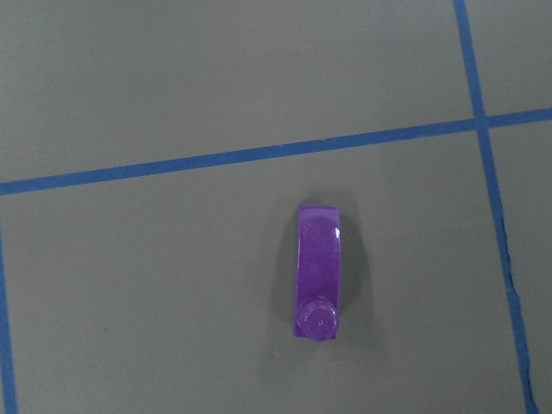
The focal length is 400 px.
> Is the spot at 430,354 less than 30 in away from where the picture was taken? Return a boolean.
true
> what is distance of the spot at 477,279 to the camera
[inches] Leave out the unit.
12.7
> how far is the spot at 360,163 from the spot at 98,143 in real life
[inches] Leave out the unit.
8.3
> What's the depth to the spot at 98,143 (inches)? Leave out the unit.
12.7
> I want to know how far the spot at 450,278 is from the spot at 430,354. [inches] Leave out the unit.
2.5
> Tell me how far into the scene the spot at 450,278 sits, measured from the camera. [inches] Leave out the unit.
12.7
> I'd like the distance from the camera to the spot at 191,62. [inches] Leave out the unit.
12.9
